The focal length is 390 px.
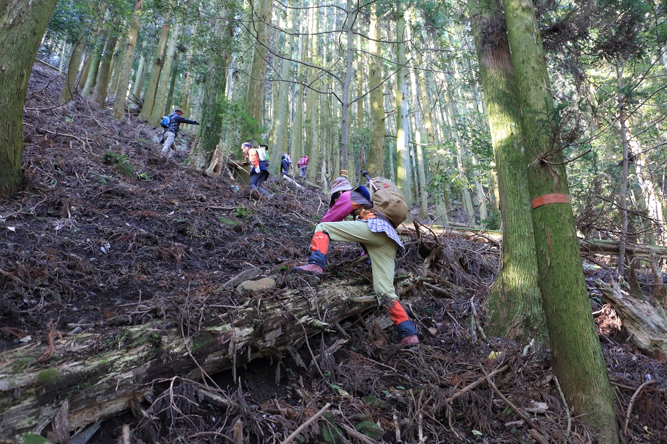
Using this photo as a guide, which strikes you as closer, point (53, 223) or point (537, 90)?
point (537, 90)

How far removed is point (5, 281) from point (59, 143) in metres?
4.84

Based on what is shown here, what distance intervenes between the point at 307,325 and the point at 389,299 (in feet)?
3.12

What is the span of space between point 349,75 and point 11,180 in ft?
16.6

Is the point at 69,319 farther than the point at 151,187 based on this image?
No

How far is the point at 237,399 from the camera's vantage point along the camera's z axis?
273 centimetres

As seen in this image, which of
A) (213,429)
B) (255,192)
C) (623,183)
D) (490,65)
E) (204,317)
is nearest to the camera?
(213,429)

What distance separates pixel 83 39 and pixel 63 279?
11.5 metres

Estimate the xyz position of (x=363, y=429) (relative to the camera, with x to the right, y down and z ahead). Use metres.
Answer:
(0.22, 1.49, 2.78)

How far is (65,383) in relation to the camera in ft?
7.32

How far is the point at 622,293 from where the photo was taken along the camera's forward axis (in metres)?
4.77

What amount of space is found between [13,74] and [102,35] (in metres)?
10.7

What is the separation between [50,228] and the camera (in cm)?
438

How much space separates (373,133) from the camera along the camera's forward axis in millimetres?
10086

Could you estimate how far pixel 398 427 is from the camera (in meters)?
2.90

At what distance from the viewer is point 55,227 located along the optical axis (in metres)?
4.43

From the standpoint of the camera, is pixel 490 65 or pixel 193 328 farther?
pixel 490 65

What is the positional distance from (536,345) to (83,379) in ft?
13.0

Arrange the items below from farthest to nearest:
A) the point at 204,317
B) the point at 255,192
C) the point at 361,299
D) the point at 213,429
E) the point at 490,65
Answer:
the point at 255,192, the point at 490,65, the point at 361,299, the point at 204,317, the point at 213,429

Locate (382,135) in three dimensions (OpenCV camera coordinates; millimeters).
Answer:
(1267, -2249, 10000)

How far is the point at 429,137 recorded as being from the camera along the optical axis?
16.3 m

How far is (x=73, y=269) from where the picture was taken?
3.62 m

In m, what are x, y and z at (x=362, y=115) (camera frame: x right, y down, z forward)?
(1.87, -6.91, 24.97)
